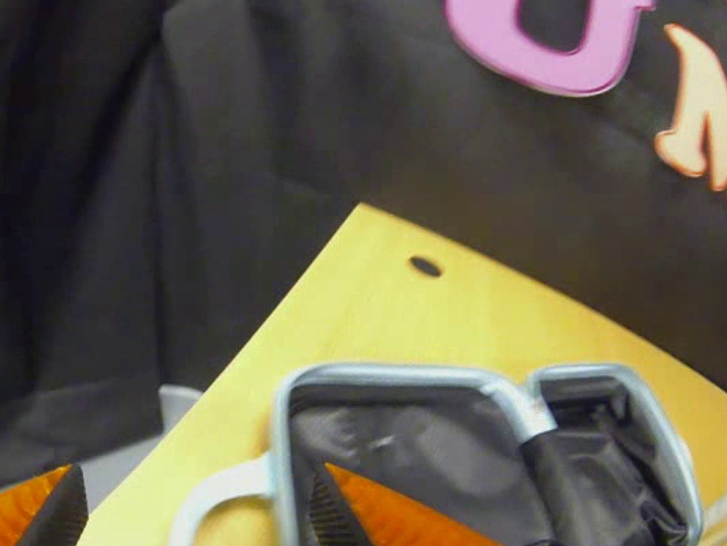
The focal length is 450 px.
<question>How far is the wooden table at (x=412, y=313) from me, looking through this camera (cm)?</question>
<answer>53.2 cm</answer>
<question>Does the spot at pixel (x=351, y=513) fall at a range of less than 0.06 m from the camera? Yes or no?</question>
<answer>No</answer>
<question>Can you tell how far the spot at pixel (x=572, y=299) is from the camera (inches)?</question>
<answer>29.5 in</answer>
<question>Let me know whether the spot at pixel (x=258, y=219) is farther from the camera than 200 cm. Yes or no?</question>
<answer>No</answer>
